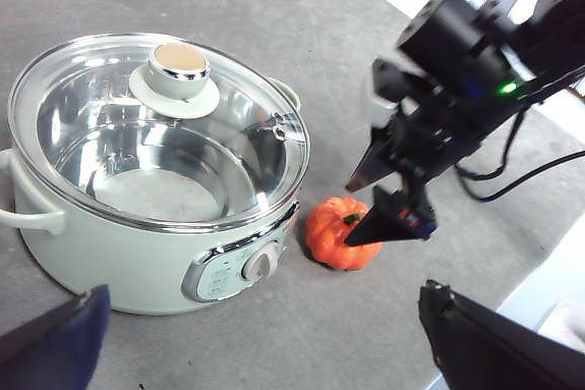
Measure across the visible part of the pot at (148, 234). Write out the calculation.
Physical size ≈ 23.9 cm
Edge pixels: (7, 108), (286, 236)
Size in the image = sqrt((286 - 7)^2 + (236 - 108)^2) = 307 px
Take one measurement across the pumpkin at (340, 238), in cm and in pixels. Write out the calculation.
Physical size ≈ 8.1 cm
Edge pixels: (327, 199), (352, 270)
Size in the image = sqrt((352 - 327)^2 + (270 - 199)^2) = 75 px
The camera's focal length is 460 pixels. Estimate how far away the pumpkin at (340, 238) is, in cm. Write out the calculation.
Depth = focal length * physical size / size in the image = 460 * 8.1 / 75 = 49.7 cm
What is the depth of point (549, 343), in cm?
9.4
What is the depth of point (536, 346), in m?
0.092
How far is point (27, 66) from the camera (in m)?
0.387
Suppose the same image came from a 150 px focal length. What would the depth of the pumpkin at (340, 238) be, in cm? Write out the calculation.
Depth = focal length * physical size / size in the image = 150 * 8.1 / 75 = 16.2 cm
